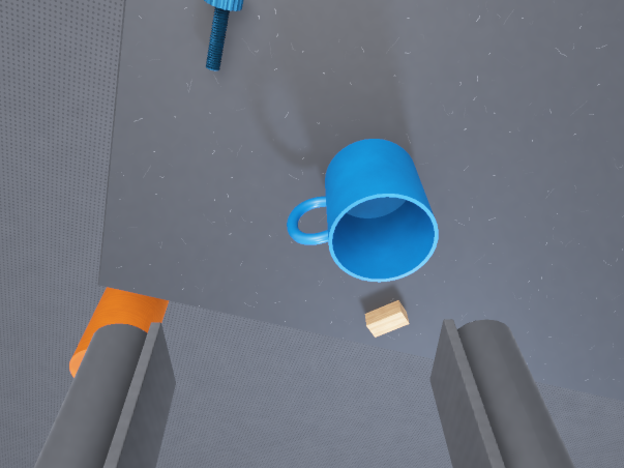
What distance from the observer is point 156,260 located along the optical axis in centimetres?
53.2

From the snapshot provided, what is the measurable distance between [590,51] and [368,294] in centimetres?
31.4

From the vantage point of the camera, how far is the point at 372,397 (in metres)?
2.15

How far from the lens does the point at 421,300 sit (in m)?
0.57

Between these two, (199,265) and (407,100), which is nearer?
(407,100)

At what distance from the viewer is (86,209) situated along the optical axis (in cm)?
157.9

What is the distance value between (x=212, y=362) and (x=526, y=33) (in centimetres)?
184.6

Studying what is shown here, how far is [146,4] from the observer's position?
1.260ft

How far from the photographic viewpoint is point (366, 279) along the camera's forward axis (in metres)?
0.42

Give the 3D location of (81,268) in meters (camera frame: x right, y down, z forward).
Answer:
(-0.807, 0.122, 1.720)

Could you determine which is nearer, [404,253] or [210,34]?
[210,34]

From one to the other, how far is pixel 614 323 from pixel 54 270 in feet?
5.56

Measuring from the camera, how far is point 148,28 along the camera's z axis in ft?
1.29

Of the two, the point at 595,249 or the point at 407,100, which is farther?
the point at 595,249

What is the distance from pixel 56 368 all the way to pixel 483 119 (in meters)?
2.10

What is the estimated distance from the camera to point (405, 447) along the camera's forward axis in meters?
2.38

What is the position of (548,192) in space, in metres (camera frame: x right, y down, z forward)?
(0.231, -0.041, 0.487)
